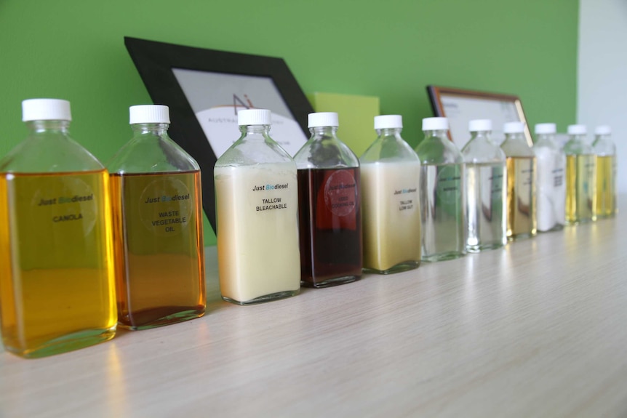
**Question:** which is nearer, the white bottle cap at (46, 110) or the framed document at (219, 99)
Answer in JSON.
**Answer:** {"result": "white bottle cap"}

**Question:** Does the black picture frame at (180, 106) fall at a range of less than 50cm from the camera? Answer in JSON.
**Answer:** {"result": false}

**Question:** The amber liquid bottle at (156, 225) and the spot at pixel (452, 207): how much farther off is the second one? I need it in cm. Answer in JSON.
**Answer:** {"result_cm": 20.0}

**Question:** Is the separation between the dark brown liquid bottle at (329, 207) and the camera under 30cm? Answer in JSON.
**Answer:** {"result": false}

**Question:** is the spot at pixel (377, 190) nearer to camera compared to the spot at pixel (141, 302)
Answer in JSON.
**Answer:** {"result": false}

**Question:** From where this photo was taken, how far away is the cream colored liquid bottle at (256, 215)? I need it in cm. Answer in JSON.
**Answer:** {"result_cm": 64.3}

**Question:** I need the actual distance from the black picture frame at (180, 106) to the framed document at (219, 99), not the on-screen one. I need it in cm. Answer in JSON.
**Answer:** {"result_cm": 5.6}

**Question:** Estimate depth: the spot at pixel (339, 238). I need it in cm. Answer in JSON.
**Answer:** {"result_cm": 70.0}

